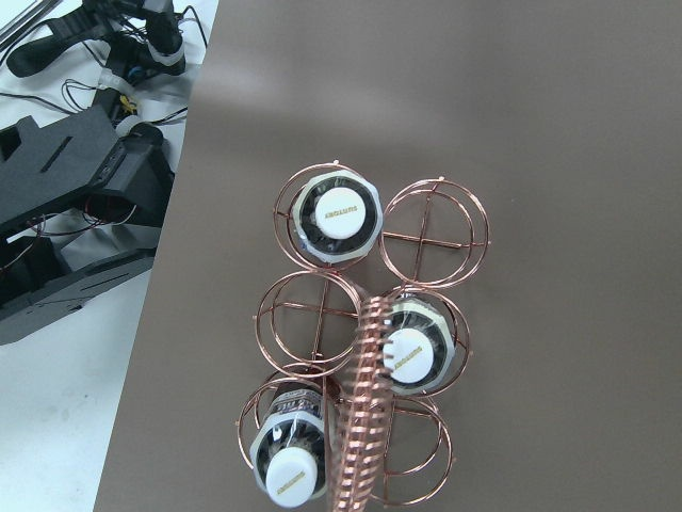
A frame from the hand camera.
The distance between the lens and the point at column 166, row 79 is 630 millimeters.
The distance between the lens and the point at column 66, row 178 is 494 millimeters.
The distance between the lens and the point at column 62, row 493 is 620 millimeters.
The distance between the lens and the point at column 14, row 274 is 578 millimeters.
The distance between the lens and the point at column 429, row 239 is 508 millimeters.
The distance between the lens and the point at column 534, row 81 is 503 millimeters.
